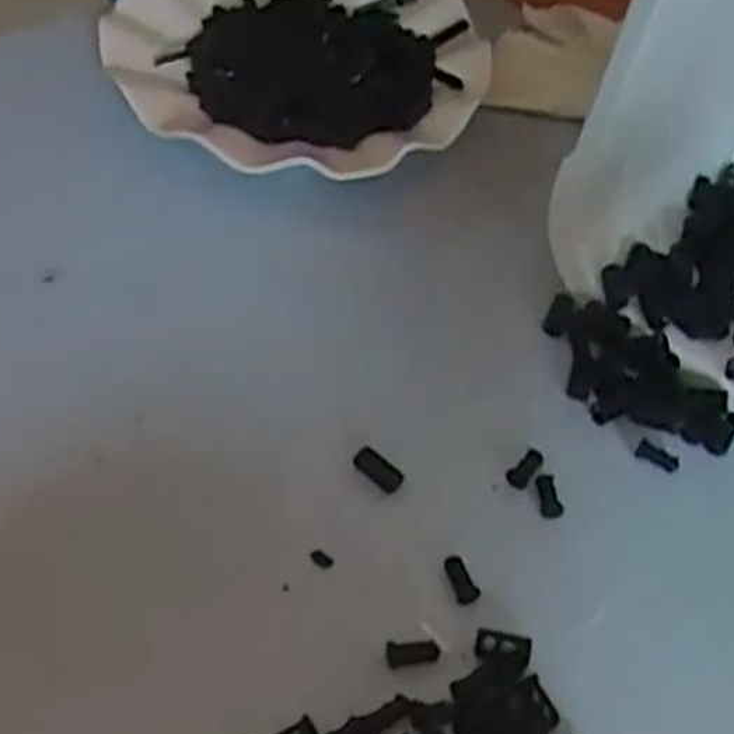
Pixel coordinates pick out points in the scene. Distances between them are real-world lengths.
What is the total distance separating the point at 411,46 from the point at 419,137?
8.1 cm

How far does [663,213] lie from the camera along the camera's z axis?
44.8 cm

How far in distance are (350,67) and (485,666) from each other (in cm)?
29.1

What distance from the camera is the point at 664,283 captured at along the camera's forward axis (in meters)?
0.414

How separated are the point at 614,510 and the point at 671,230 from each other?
0.492 feet

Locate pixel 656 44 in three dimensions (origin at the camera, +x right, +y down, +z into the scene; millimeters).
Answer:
(107, -119, 378)

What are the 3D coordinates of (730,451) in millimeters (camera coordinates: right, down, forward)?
(137, 32, 383)

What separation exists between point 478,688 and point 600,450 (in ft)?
0.362

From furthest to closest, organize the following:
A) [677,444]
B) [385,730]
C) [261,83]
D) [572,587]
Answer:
[261,83]
[677,444]
[572,587]
[385,730]

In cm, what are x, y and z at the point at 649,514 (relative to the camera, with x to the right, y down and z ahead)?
(10.3, 5.4, 37.0)

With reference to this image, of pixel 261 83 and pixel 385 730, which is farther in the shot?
pixel 261 83

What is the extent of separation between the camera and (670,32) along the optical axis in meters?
0.378

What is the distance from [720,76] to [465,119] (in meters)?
0.114

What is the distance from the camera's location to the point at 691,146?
1.461 feet

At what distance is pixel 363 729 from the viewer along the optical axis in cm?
30.9

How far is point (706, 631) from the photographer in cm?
34.1

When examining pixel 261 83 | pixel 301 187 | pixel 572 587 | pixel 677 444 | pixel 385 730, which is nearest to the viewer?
pixel 385 730

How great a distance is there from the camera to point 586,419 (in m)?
0.393

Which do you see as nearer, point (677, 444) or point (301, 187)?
point (677, 444)

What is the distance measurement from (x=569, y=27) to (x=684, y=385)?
245 mm

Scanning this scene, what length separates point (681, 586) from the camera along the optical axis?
352mm

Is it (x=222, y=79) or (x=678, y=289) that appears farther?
(x=222, y=79)

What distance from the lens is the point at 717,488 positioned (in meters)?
0.377
